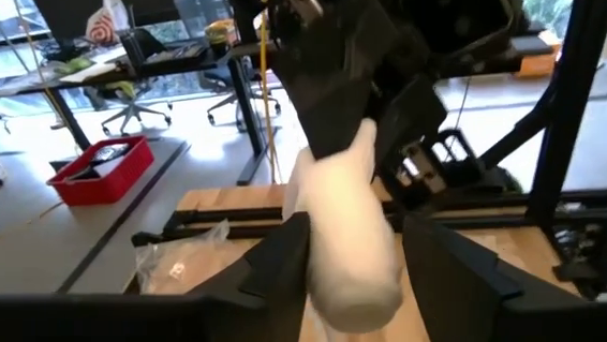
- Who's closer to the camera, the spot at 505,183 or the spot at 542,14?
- Should be the spot at 505,183.
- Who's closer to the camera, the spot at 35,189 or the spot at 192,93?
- Should be the spot at 35,189.
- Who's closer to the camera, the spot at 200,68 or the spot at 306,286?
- Should be the spot at 306,286.
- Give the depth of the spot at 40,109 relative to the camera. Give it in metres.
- The depth is 3.94 m.
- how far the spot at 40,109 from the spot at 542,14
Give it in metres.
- About 5.13 m.
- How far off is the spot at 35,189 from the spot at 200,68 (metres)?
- They're about 1.88 m apart.
